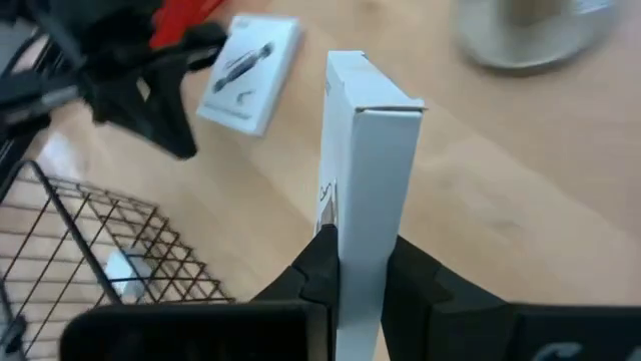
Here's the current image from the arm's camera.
Point column 541, row 118 lies at a distance from the packet at column 365, row 191 of about 0.213 meters.
Point column 541, row 118 appears at a camera distance of 0.224 meters.
The range from the camera to point column 394, row 292 is 0.078 meters.
In this image, the depth of point column 519, row 195 is roughly 0.223 meters.
